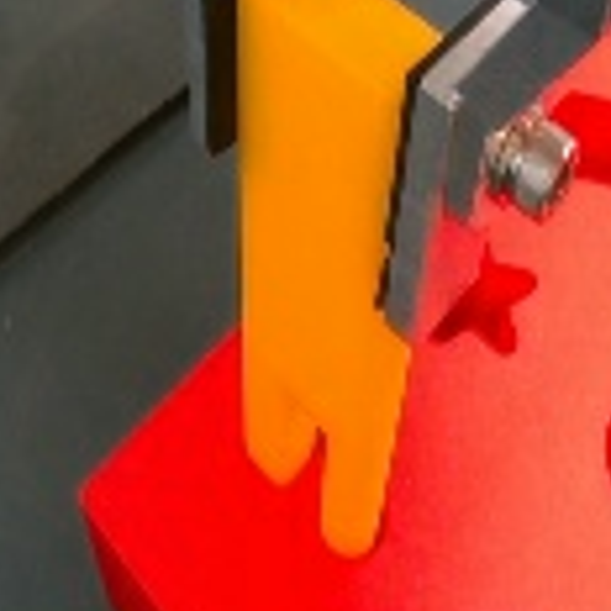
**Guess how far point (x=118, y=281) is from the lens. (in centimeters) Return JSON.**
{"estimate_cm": 32.0}

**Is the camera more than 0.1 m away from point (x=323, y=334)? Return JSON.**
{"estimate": true}

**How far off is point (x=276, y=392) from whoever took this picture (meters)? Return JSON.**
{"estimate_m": 0.198}

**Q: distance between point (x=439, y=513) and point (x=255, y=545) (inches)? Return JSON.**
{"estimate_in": 1.9}

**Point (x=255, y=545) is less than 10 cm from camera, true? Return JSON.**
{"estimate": false}

